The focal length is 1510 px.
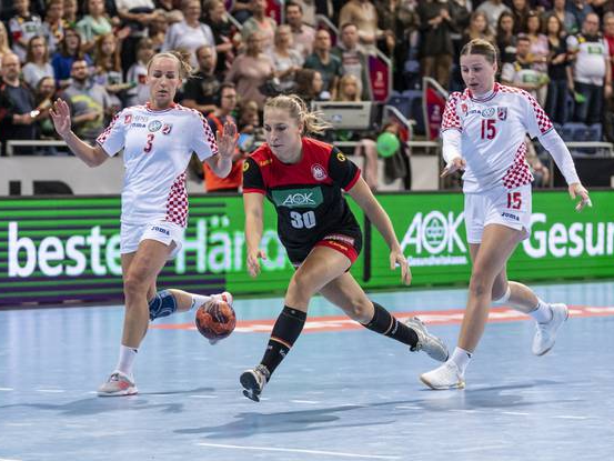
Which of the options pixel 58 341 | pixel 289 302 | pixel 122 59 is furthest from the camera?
pixel 122 59

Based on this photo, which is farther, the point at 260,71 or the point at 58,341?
the point at 260,71

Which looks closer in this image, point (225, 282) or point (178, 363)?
point (178, 363)

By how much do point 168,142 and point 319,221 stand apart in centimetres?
130

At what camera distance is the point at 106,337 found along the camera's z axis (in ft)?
45.1

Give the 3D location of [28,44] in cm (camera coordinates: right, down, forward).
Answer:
(-348, -232, 1877)

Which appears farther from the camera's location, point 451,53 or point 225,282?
point 451,53

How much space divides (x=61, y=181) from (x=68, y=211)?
159 centimetres

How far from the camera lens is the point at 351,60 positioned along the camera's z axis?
73.0ft

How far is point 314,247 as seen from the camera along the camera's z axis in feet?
32.0

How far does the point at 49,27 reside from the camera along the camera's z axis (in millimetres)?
19805

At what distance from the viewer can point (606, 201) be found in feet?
69.2

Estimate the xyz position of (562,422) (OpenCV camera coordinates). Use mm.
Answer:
(1487, 1119, 8776)

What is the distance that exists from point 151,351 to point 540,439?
5.21 meters

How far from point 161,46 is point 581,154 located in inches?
279

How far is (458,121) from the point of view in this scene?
10.5 meters

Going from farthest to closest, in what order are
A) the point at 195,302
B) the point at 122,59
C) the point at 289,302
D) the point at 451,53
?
the point at 451,53 > the point at 122,59 > the point at 195,302 > the point at 289,302

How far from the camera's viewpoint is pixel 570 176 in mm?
10505

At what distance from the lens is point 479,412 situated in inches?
361

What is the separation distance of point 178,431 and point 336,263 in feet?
5.60

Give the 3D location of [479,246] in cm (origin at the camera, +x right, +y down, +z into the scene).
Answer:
(121, 11, 1059)

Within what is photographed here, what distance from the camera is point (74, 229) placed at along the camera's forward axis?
16795mm

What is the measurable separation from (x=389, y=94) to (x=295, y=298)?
48.4ft
